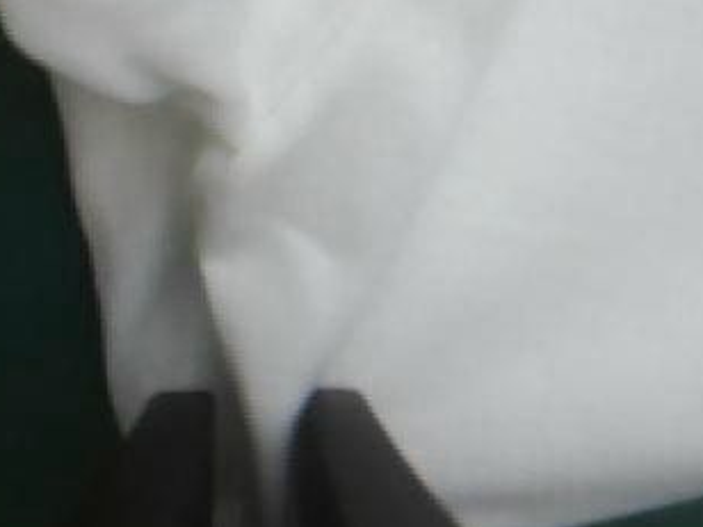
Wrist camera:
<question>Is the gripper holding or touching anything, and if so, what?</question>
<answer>It seems to have a fold of white cloth between its two fingers.</answer>
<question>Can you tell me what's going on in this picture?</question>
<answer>A close-up, blurry view shows folded white cloth over a dark green surface, with two dark gripper fingers at the bottom edge.</answer>
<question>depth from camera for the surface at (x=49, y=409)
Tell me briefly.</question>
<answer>Estimated at 4.9 in.</answer>
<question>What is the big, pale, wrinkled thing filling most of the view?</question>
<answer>White fabric</answer>
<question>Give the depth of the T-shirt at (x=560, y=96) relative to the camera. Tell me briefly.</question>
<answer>4.5 in.</answer>
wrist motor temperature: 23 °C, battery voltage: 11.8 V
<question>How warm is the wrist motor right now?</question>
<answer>The wrist motor is at 23 °C.</answer>
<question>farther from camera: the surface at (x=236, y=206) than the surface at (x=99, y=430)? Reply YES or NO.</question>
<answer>NO</answer>
